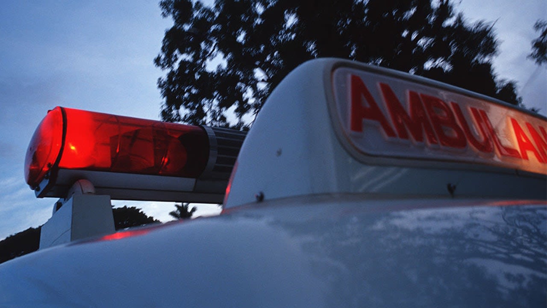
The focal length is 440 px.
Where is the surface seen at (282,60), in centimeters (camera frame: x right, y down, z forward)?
(26, -264, 1243)

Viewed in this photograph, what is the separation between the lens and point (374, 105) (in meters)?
1.50

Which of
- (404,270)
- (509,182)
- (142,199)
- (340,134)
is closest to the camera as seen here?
(404,270)

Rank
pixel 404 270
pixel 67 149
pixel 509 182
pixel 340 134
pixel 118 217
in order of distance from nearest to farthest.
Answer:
pixel 404 270 → pixel 340 134 → pixel 509 182 → pixel 67 149 → pixel 118 217

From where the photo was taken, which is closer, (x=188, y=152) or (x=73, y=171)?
(x=73, y=171)

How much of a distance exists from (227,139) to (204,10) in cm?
1244

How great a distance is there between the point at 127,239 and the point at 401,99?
1050mm

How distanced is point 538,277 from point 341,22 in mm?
11425

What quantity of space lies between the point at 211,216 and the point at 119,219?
502 centimetres

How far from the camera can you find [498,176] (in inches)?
65.9

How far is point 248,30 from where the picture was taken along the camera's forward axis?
47.0 feet

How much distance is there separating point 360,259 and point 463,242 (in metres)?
0.29

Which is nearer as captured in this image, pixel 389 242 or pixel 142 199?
pixel 389 242

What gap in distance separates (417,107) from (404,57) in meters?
10.4

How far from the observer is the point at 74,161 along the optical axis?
9.49 ft

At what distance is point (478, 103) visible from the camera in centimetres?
187

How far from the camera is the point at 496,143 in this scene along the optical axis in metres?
1.77

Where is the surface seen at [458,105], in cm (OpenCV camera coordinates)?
(74, -20, 176)

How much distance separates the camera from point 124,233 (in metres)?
1.61

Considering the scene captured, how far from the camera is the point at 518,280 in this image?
0.96m

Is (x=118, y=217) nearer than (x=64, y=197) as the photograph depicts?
No

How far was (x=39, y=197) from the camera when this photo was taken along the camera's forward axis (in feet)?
10.2

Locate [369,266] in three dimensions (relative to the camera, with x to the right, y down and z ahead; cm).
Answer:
(19, 22, 87)
